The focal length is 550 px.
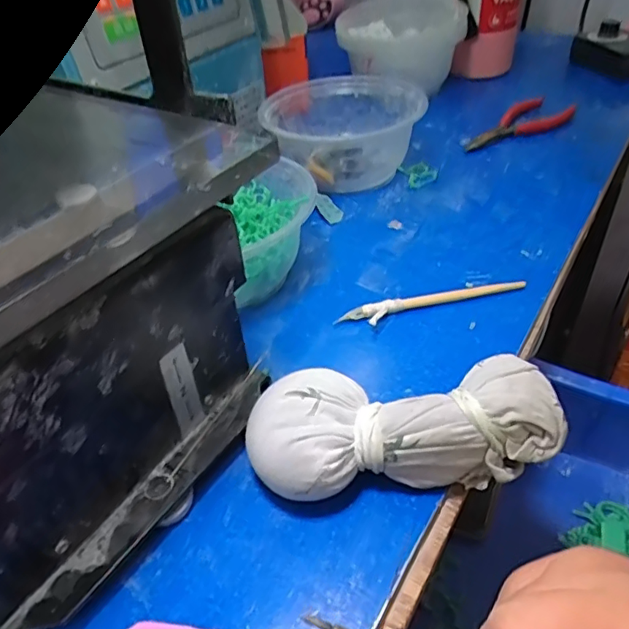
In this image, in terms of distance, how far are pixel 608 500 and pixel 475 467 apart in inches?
8.24

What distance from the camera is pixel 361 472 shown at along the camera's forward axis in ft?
0.791

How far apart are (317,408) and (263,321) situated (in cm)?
11.5

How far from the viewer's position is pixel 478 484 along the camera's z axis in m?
0.244

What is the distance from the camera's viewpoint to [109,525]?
0.748 feet

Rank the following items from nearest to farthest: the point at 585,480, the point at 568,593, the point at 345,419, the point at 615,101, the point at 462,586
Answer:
1. the point at 568,593
2. the point at 345,419
3. the point at 462,586
4. the point at 585,480
5. the point at 615,101

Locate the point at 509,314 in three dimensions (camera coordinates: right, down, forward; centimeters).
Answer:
(11.7, 0.0, 32.7)

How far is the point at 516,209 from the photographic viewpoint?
0.413 meters

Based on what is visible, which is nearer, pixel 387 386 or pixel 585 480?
pixel 387 386

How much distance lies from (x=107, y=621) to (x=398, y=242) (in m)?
0.288

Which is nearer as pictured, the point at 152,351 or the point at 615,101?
the point at 152,351

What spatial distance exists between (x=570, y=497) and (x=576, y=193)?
0.231 meters

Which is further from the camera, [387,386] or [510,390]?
[387,386]

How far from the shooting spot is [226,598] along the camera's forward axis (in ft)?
0.716

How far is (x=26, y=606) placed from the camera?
20.6cm

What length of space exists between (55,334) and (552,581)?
18.0 cm

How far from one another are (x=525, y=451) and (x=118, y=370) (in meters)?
0.170

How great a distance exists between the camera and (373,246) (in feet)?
1.287

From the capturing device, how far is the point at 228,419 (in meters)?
0.266

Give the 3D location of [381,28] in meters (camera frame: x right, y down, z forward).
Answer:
(0.075, -0.317, 0.606)

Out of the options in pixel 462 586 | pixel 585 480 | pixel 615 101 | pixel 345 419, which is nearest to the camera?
pixel 345 419

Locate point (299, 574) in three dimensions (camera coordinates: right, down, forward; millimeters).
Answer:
(-6, 106, 223)

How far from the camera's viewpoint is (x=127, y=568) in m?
0.229
